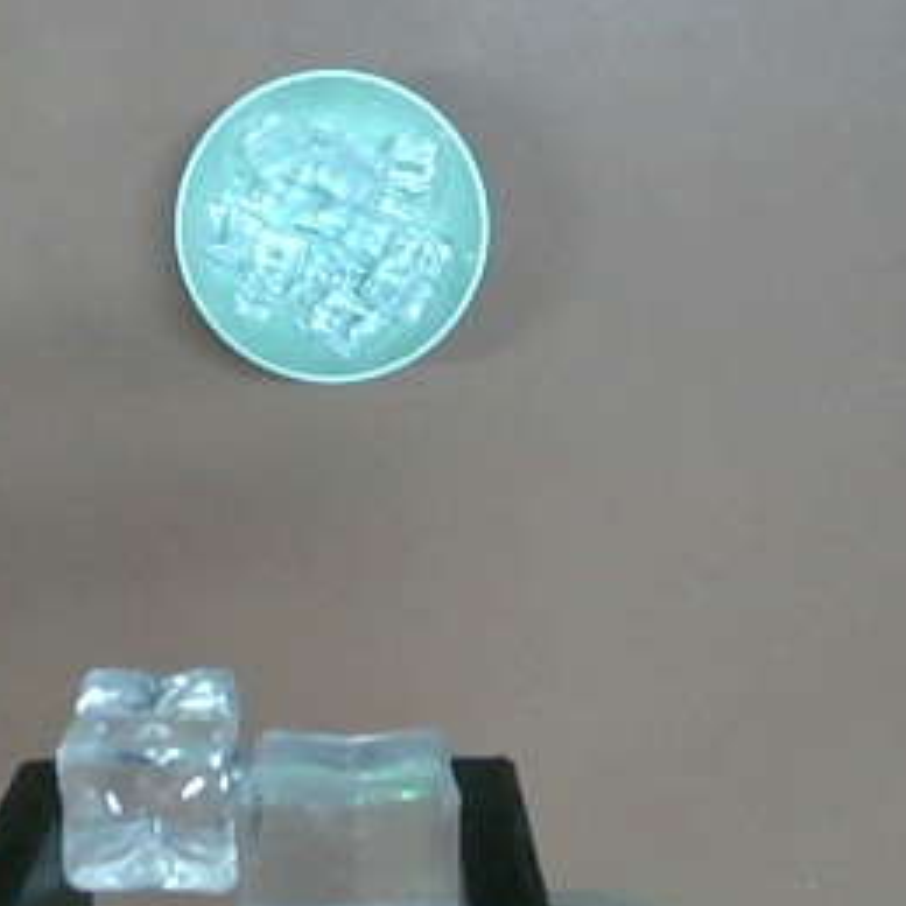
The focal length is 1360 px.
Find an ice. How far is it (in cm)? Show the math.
Location: (148, 750)
Edges: (146, 673), (146, 890)
Apparent size = 890 - 673 = 217 px
Real size: about 2.4 cm
Distance = focal length * real size / apparent size = 1360 * 2.4 / 217 = 15.0 cm
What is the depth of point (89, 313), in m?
0.64
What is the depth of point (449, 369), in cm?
63.7
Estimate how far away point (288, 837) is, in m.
0.15
